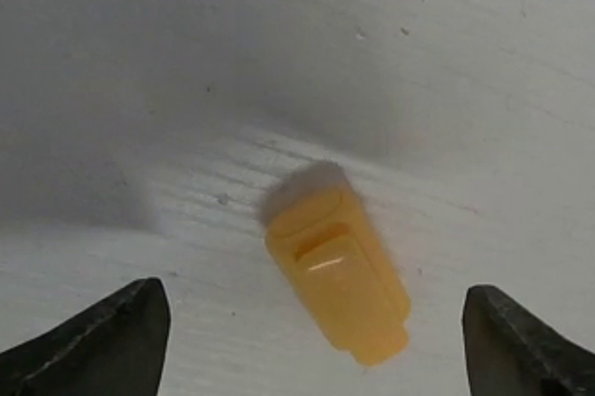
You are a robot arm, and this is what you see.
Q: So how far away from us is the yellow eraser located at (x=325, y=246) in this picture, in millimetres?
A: 164
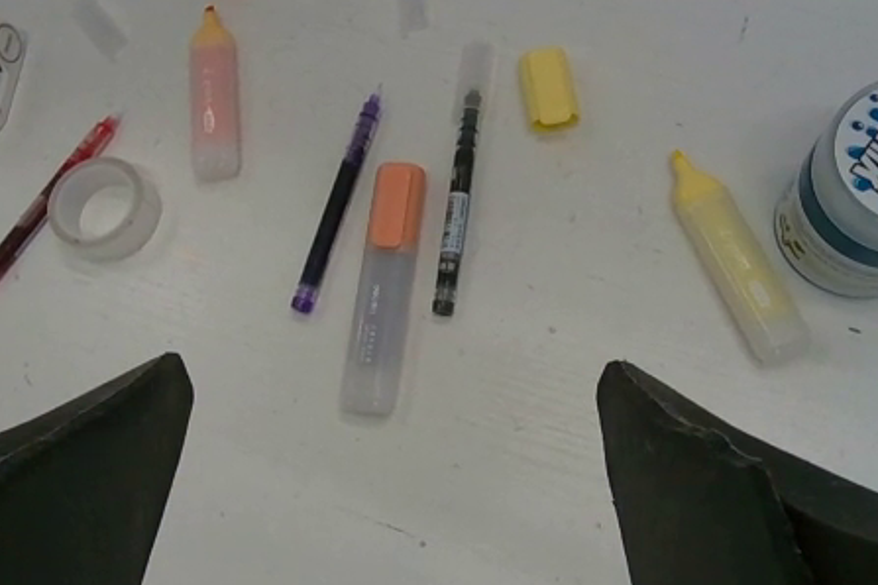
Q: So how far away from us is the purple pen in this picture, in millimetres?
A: 373
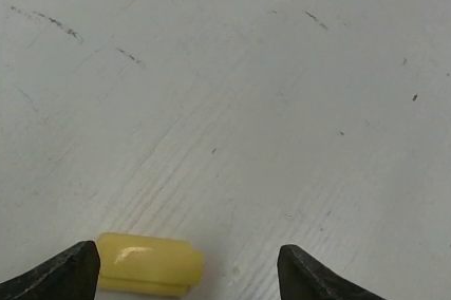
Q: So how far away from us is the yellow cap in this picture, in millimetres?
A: 169
